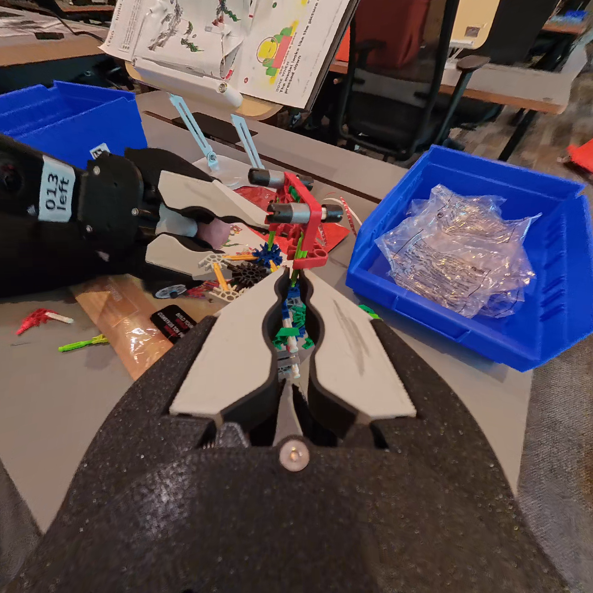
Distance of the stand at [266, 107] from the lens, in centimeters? Maybe 31.4 centimeters.
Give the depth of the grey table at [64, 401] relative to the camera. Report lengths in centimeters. I'd say 24.6 centimeters.
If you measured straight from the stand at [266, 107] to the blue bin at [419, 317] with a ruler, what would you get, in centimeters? I'd say 31.9 centimeters.
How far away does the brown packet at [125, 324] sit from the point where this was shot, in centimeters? The camera is 28.5 centimeters from the brown packet at [125, 324].
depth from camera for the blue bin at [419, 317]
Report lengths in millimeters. Estimated at 283 millimeters.
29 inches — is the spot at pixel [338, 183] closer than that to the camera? yes
